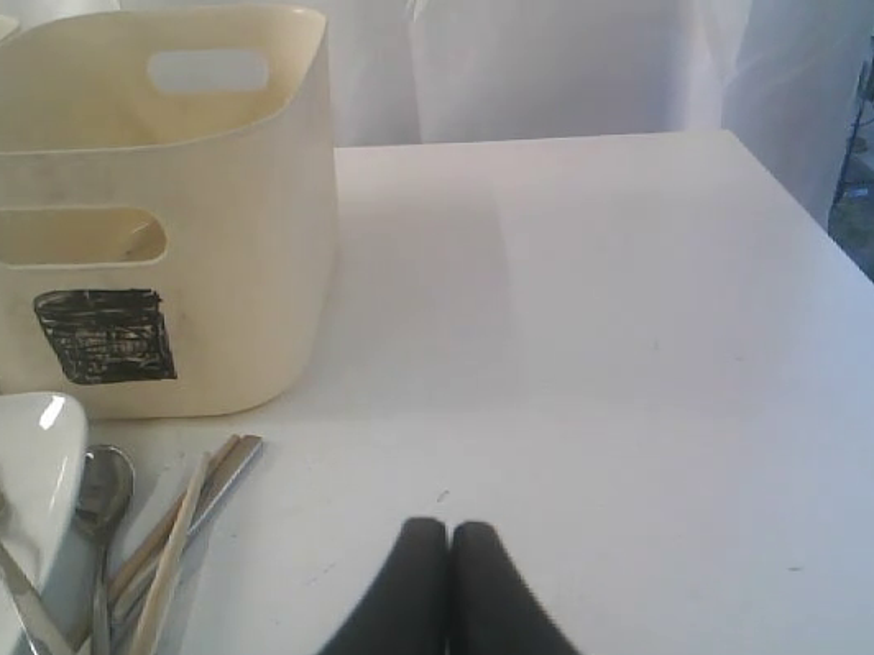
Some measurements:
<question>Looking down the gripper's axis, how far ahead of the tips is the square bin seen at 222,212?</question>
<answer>around 8.8 inches</answer>
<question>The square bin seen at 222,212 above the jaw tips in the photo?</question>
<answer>yes</answer>
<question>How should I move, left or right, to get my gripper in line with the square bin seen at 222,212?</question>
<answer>left</answer>
